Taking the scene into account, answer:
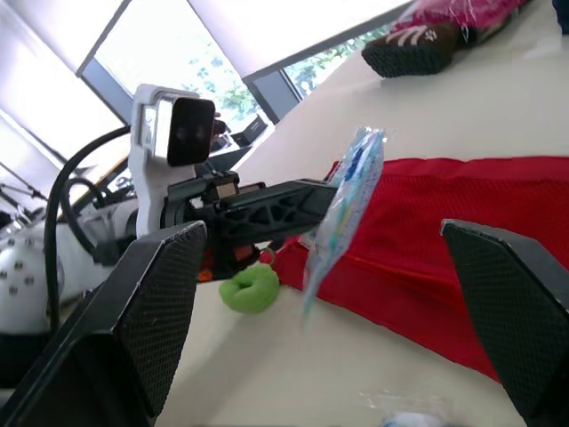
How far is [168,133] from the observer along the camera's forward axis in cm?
20.5

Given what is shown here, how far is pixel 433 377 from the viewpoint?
21.2 cm

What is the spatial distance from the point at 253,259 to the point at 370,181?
3.60 inches

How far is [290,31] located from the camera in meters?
1.097

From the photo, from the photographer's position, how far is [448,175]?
315 mm

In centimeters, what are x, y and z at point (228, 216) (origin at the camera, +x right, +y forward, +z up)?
(-3.3, 20.3, -0.1)

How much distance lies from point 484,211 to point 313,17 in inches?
36.63

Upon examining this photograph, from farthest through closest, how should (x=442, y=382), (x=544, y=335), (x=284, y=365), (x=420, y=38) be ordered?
(x=420, y=38) > (x=284, y=365) > (x=442, y=382) > (x=544, y=335)

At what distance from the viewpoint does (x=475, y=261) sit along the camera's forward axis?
3.41 inches

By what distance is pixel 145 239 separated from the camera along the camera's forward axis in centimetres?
8.0

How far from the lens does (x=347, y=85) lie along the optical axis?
690 mm

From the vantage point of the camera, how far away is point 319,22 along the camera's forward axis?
0.998 metres

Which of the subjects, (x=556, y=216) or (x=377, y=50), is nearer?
(x=556, y=216)

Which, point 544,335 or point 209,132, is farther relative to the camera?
point 209,132

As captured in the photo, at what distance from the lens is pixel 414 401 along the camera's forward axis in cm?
20.8

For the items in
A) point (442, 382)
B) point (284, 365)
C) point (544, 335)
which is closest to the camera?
point (544, 335)

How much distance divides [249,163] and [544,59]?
488 millimetres

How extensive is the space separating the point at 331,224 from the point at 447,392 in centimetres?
12.6

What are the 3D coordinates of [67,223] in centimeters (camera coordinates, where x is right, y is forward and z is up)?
(-14.9, 23.5, -0.6)

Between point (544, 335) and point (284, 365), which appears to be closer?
point (544, 335)

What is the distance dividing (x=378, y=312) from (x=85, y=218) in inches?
8.76

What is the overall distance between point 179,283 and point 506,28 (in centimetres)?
58.9

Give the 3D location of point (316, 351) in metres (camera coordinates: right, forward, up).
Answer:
(0.025, 0.278, -0.110)
